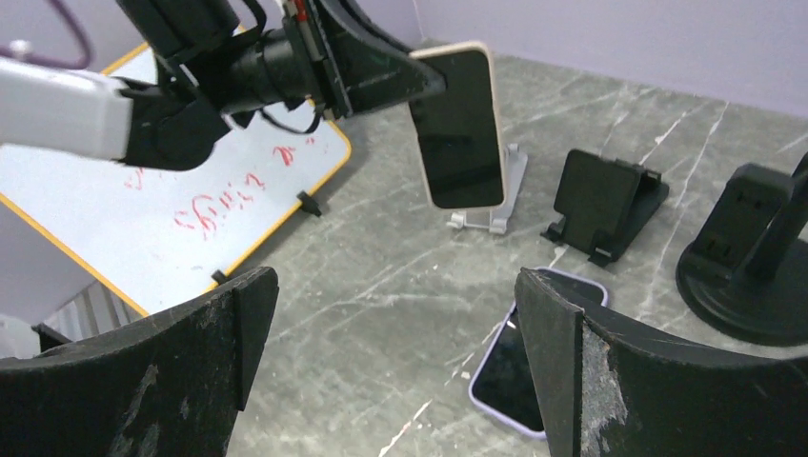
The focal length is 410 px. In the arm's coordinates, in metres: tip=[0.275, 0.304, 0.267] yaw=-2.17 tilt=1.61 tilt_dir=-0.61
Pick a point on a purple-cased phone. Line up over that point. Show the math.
Purple-cased phone: pixel (489, 409)
Spot straight below the gripper: (497, 456)
Offset right in the image ≈ 0.000 m
Offset up in the image ≈ 0.032 m
Image right, in the arm's axes = (cos(yaw), sin(yaw)) = (cos(-2.17), sin(-2.17)) = (-0.564, -0.826)
Image up, in the arm's axes = (-sin(yaw), cos(yaw)) = (0.826, -0.564)
Move = offset right * image right + offset up * image up = 0.000 * (-0.564, -0.826) + 0.032 * (0.826, -0.564) = (0.026, -0.018) m
Target = tip + move = (0.275, 0.304) + (0.026, -0.018) = (0.301, 0.286) m
Distance to move = sqrt(0.026^2 + (-0.018)^2) = 0.032 m
Lined up before moving (within 0.02 m)? 0.032 >= 0.02, so no
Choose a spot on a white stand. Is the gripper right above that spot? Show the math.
White stand: pixel (458, 223)
Spot straight below the gripper: (497, 456)
Offset right in the image ≈ -0.009 m
Offset up in the image ≈ 0.241 m
Image right, in the arm's axes = (cos(yaw), sin(yaw)) = (cos(-2.17), sin(-2.17)) = (-0.564, -0.826)
Image up, in the arm's axes = (-sin(yaw), cos(yaw)) = (0.826, -0.564)
Move = offset right * image right + offset up * image up = -0.009 * (-0.564, -0.826) + 0.241 * (0.826, -0.564) = (0.204, -0.128) m
Target = tip + move = (0.275, 0.304) + (0.204, -0.128) = (0.479, 0.176) m
Distance to move = sqrt(0.204^2 + (-0.128)^2) = 0.241 m
Lined up (within 0.02 m)? 0.241 >= 0.02, so no
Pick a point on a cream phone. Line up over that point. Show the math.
Cream phone: pixel (455, 116)
Spot straight below the gripper: (497, 456)
Offset right in the image ≈ 0.020 m, ignoring height (the point only appears left of the landing spot because of the viewpoint)
Offset up in the image ≈ 0.219 m
Image right, in the arm's axes = (cos(yaw), sin(yaw)) = (cos(-2.17), sin(-2.17)) = (-0.564, -0.826)
Image up, in the arm's axes = (-sin(yaw), cos(yaw)) = (0.826, -0.564)
Move = offset right * image right + offset up * image up = 0.020 * (-0.564, -0.826) + 0.219 * (0.826, -0.564) = (0.170, -0.140) m
Target = tip + move = (0.275, 0.304) + (0.170, -0.140) = (0.445, 0.164) m
Distance to move = sqrt(0.170^2 + (-0.140)^2) = 0.220 m
Lined up before moving (within 0.02 m)? 0.220 >= 0.02, so no
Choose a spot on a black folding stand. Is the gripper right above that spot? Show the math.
Black folding stand: pixel (613, 192)
Spot straight below the gripper: (497, 456)
Offset right in the image ≈ 0.141 m
Offset up in the image ≈ 0.184 m
Image right, in the arm's axes = (cos(yaw), sin(yaw)) = (cos(-2.17), sin(-2.17)) = (-0.564, -0.826)
Image up, in the arm's axes = (-sin(yaw), cos(yaw)) = (0.826, -0.564)
Move = offset right * image right + offset up * image up = 0.141 * (-0.564, -0.826) + 0.184 * (0.826, -0.564) = (0.072, -0.220) m
Target = tip + move = (0.275, 0.304) + (0.072, -0.220) = (0.347, 0.084) m
Distance to move = sqrt(0.072^2 + (-0.220)^2) = 0.231 m
Lined up (within 0.02 m)? 0.231 >= 0.02, so no
